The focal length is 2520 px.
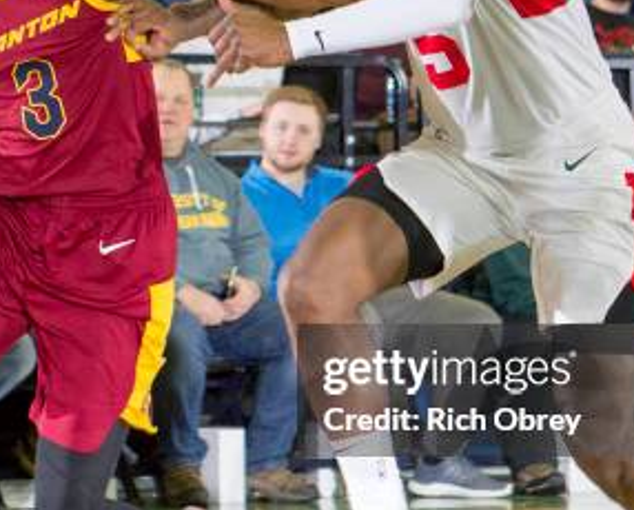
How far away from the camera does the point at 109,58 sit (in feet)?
16.6

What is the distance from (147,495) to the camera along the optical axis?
9216mm

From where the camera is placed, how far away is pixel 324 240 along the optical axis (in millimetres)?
5064

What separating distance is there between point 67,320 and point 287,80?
6.03 meters

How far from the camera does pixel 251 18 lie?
4.55 metres

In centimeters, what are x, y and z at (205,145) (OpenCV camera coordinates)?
(-48, -47, 1074)

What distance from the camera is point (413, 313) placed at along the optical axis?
951cm

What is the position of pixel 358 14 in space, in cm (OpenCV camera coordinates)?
(8, -44, 462)

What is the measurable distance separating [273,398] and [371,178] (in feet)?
13.3

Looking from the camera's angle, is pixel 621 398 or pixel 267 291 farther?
pixel 267 291

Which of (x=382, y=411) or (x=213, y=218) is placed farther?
(x=213, y=218)

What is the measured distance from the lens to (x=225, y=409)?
32.0 feet

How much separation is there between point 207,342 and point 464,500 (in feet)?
3.83

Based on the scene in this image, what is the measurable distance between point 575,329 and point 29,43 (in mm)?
1243

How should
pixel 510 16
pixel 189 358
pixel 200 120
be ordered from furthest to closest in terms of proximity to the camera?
pixel 200 120, pixel 189 358, pixel 510 16

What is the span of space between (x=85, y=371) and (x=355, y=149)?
19.7 ft

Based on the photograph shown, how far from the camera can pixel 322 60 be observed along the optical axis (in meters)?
10.6

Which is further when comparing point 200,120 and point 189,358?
point 200,120

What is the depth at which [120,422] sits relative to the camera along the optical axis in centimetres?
508

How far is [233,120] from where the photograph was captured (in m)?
10.7

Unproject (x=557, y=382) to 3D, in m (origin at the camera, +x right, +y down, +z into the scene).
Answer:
(0.50, 0.27, 5.30)

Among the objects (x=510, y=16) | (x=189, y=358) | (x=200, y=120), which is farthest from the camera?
(x=200, y=120)

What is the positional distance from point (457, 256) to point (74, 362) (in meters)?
0.82
